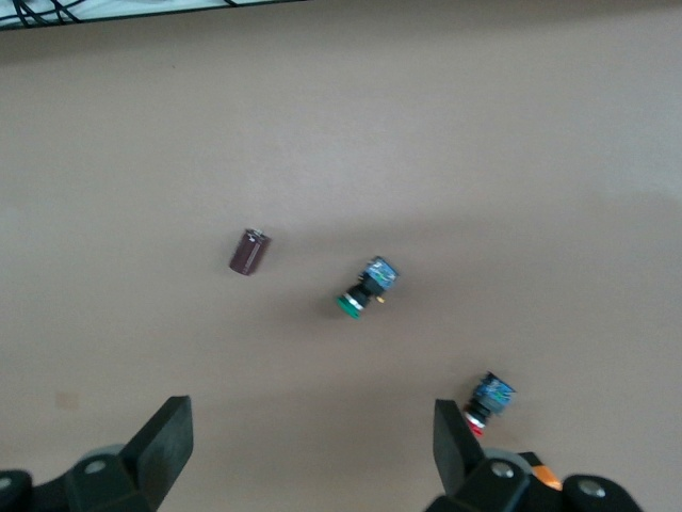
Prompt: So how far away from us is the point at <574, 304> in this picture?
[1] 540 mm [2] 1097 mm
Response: 1

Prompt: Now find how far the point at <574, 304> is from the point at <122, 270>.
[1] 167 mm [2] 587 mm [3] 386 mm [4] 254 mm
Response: 2

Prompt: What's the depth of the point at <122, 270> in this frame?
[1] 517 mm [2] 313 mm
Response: 1

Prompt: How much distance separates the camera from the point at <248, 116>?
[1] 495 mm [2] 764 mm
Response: 1

